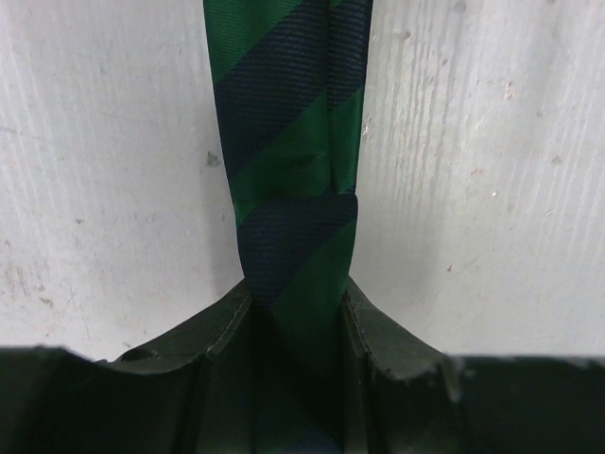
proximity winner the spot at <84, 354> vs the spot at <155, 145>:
the spot at <155, 145>
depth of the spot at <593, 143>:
132 mm
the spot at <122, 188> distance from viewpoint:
137 mm
